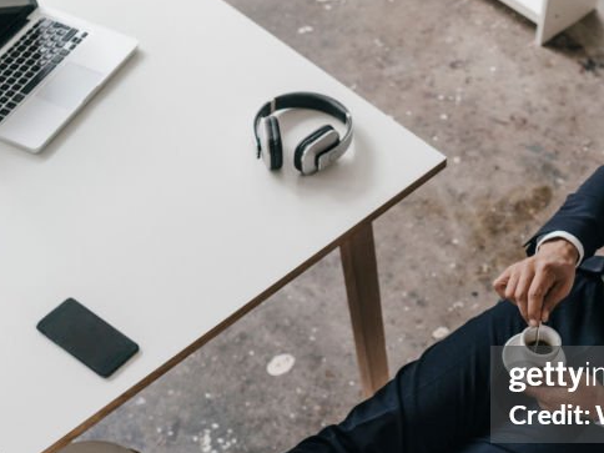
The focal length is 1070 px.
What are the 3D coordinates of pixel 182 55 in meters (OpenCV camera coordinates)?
(-0.23, -0.33, 2.08)

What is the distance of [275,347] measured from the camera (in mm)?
2586

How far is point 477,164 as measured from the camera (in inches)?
114

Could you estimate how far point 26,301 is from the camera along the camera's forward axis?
1.74 meters

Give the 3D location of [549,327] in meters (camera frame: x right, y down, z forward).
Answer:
(0.45, 0.18, 1.91)

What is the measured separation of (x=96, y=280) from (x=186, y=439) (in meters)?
0.79

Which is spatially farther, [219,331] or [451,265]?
[451,265]

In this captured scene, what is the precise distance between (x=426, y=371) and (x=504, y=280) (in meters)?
0.22

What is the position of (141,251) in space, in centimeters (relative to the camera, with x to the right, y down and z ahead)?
(-27, 4, 180)

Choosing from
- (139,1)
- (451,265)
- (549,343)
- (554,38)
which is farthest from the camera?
(554,38)

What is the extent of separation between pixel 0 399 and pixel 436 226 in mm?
1422

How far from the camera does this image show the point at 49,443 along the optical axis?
63.0 inches

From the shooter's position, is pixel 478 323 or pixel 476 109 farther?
pixel 476 109

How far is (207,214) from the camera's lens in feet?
6.02

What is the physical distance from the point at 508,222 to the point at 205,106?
1.08 metres

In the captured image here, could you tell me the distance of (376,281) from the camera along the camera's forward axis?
209 centimetres

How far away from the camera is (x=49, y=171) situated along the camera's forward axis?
1910mm

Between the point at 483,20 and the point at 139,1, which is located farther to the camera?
the point at 483,20

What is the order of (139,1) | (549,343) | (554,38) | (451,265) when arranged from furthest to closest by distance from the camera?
(554,38) → (451,265) → (139,1) → (549,343)

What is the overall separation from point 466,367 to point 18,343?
767mm

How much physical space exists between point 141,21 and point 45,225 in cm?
52

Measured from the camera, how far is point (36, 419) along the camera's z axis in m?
1.62

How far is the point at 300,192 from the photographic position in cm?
185
